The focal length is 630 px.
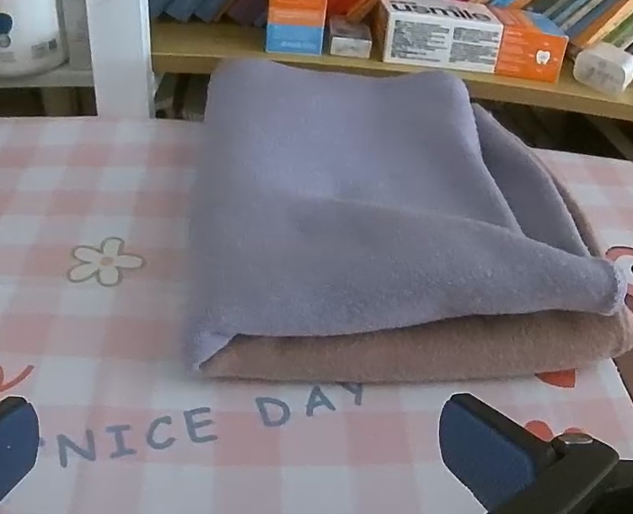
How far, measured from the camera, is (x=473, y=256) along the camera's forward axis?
0.24 m

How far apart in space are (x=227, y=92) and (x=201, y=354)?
0.581ft

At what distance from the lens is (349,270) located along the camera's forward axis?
0.798 feet

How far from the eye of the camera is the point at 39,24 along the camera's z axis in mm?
444

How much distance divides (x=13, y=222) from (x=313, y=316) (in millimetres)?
197

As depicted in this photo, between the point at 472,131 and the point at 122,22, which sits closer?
the point at 472,131

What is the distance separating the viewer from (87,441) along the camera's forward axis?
23.0cm

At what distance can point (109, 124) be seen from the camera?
0.42 m

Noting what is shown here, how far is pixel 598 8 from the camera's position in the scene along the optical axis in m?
0.48

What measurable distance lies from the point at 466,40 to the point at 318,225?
25.7cm

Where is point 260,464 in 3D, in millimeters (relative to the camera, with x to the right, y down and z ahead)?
(-21, 81, 235)

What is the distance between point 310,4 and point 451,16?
0.10 metres

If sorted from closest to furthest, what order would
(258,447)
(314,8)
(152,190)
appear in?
1. (258,447)
2. (152,190)
3. (314,8)

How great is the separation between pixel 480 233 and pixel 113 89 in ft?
0.95

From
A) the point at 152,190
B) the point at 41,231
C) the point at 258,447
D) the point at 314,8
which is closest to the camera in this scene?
the point at 258,447

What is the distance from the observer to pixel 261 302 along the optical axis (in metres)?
0.24

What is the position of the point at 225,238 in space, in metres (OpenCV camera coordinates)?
(-0.038, -0.008, 0.258)

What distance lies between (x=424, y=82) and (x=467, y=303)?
18.2 cm

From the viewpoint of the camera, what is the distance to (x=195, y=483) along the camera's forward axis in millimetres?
225

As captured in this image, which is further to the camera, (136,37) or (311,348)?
(136,37)

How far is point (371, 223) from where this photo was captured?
257 millimetres

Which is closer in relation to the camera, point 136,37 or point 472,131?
point 472,131

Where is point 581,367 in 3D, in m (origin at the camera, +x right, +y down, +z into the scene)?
(0.132, 0.054, 0.289)
